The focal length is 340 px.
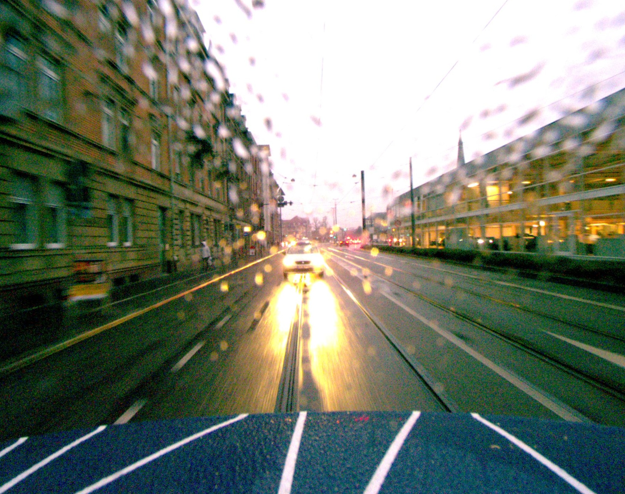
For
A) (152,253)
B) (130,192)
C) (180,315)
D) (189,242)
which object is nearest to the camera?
(180,315)

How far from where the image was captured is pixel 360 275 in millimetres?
14904

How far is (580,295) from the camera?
354 inches

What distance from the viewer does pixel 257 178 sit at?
48320 mm

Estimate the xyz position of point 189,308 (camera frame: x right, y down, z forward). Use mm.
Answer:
(-3300, 1643, 8917)

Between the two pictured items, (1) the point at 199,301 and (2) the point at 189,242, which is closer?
(1) the point at 199,301

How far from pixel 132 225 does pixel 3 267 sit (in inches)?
241

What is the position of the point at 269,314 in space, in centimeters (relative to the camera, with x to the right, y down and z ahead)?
(-98, 153, 765)

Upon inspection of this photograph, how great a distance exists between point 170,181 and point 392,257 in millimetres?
18199

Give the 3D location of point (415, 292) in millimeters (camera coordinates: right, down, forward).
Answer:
(2997, 1331, 9932)

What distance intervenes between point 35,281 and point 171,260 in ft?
28.4

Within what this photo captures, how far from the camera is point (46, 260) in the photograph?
28.7ft

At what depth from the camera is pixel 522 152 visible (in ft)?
66.1

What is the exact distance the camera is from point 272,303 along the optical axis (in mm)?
9032

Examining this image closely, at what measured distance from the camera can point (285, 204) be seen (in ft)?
98.5

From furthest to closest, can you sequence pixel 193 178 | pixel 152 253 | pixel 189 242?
pixel 193 178 > pixel 189 242 > pixel 152 253

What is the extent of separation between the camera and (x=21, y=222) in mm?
8693

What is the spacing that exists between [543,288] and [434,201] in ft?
83.2

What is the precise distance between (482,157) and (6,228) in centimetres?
2631

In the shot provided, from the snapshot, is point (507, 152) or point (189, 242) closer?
point (189, 242)

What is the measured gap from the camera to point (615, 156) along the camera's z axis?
884 inches

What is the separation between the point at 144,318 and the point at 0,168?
4.72m

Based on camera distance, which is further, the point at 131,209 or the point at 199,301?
the point at 131,209
